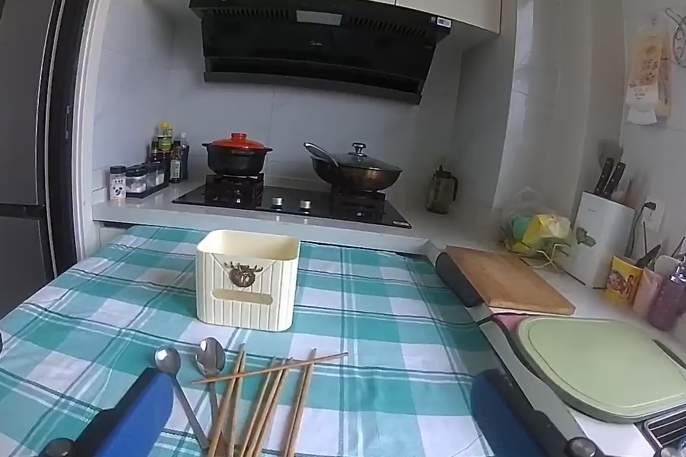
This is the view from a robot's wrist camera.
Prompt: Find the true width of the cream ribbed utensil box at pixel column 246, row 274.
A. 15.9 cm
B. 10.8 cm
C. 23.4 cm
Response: A. 15.9 cm

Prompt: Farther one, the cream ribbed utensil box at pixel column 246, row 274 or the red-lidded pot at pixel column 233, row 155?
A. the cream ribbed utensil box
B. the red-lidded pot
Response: B. the red-lidded pot

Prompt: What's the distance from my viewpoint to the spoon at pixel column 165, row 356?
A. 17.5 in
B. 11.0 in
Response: A. 17.5 in

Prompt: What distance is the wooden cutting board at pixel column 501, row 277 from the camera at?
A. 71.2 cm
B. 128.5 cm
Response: A. 71.2 cm

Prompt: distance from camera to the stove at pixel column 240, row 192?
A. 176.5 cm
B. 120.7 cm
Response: B. 120.7 cm

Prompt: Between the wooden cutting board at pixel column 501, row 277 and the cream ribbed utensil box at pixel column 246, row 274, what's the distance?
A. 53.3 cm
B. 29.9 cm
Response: A. 53.3 cm

